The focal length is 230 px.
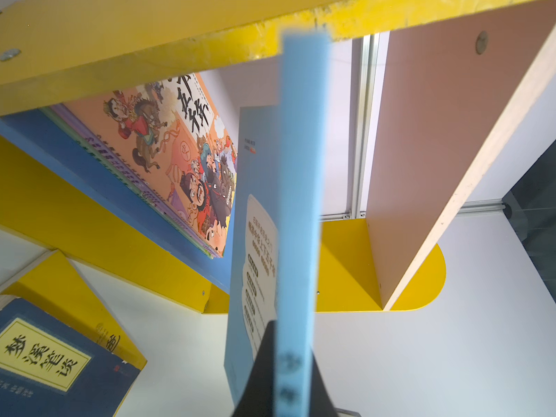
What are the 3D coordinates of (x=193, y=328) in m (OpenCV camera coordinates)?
(-0.181, 0.243, 0.515)

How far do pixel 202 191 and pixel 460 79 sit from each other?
255 millimetres

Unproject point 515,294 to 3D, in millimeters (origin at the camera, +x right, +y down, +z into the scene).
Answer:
(728, 247, 704)

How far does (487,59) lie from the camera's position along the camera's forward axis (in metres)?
0.117

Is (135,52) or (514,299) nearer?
(135,52)

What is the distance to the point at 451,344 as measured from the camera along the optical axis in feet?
2.237

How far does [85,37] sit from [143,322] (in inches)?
14.98

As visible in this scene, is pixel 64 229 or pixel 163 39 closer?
pixel 163 39

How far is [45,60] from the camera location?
0.378 ft

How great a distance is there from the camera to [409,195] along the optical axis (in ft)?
0.834

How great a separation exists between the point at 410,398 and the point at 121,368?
2.384 feet

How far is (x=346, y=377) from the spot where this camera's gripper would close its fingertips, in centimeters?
76.8

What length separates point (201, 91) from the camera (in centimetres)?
28.9

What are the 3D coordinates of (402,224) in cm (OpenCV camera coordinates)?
(15.5, 1.8, 28.6)

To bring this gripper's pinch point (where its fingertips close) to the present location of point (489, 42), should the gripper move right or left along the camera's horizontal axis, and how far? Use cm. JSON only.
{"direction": "right", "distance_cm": 10.7}

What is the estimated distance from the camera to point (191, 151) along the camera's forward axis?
0.263 m

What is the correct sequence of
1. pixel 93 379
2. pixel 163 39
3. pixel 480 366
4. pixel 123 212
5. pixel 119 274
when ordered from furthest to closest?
pixel 480 366, pixel 119 274, pixel 93 379, pixel 123 212, pixel 163 39

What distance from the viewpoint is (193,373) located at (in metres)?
0.499

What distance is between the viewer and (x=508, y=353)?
642 millimetres

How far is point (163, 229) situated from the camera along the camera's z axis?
0.795 feet

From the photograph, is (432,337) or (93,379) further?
(432,337)

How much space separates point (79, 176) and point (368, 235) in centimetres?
53.4

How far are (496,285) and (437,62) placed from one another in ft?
2.839

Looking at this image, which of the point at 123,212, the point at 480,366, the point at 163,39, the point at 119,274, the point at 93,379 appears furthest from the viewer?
the point at 480,366

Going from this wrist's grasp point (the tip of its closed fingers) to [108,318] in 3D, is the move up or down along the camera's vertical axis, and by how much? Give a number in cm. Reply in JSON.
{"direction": "down", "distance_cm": 8.4}

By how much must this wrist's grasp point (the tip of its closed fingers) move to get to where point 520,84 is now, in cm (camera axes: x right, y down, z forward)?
(10.8, -10.0, 0.5)

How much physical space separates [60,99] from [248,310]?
0.142 metres
